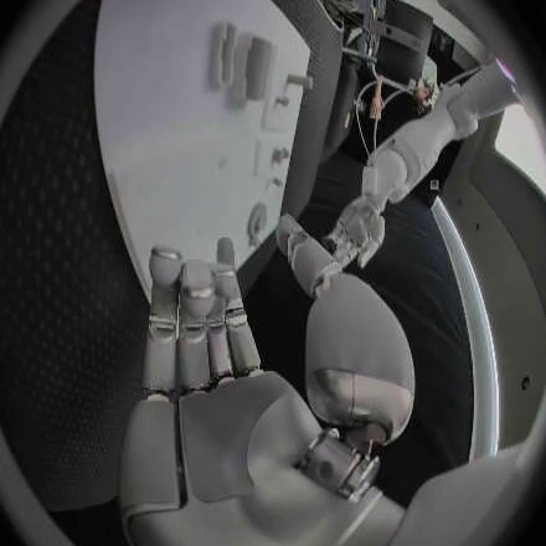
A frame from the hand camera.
range delta pixel (292, 98) minus pixel (221, 163) ... 7.3 cm
deeper object, pixel (250, 282) vs pixel (354, 227) ... pixel (250, 282)
pixel (174, 142) depth value ... 11.7 cm
camera depth of pixel (376, 180) ... 31.2 cm
sensor-to-pixel (339, 191) distance ... 172.5 cm
